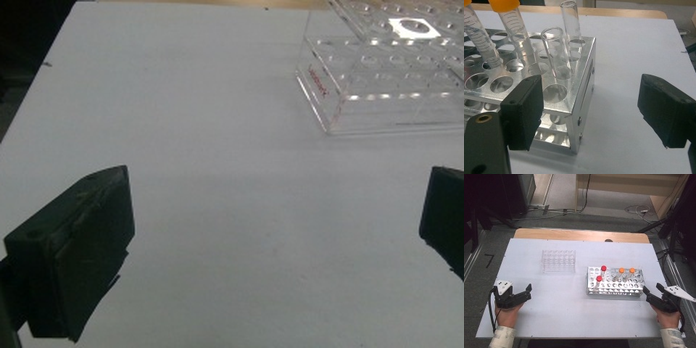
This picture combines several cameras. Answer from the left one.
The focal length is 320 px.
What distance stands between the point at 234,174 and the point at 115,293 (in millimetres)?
90

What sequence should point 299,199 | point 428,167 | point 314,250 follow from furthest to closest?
point 428,167 → point 299,199 → point 314,250

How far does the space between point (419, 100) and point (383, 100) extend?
0.03m

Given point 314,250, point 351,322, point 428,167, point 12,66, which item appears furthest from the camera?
point 12,66

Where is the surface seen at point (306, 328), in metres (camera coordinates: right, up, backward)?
(0.033, -0.068, -0.136)

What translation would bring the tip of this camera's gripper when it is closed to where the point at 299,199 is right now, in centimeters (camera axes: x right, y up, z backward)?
(2.6, -0.7, -6.9)

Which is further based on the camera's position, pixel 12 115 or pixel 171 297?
pixel 12 115

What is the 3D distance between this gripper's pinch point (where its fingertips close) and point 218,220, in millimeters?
62

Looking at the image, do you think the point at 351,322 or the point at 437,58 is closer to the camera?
the point at 351,322

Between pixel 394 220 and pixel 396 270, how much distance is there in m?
0.03

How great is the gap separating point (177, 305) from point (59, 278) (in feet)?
0.29

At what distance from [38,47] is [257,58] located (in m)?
1.13

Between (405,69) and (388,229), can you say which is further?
(405,69)

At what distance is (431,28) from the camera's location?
0.19 m

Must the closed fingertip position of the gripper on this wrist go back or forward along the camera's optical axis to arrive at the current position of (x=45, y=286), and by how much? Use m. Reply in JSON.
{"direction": "back", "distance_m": 0.053}

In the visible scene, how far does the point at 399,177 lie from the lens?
0.20m

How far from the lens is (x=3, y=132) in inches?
43.32

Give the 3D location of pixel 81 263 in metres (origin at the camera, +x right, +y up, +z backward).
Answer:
(-0.032, -0.019, -0.067)

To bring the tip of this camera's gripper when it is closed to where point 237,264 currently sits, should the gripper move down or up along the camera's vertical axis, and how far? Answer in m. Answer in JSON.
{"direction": "down", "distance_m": 0.037}

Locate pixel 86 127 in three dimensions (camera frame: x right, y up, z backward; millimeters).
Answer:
(-95, 31, -209)

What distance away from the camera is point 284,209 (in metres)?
0.18

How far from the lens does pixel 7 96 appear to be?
4.010 ft

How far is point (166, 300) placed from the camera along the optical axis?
0.14 meters

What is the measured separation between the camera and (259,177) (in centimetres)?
19.0

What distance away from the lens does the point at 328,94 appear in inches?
9.42

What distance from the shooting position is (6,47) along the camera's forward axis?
1.05 m

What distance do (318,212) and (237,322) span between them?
0.07 metres
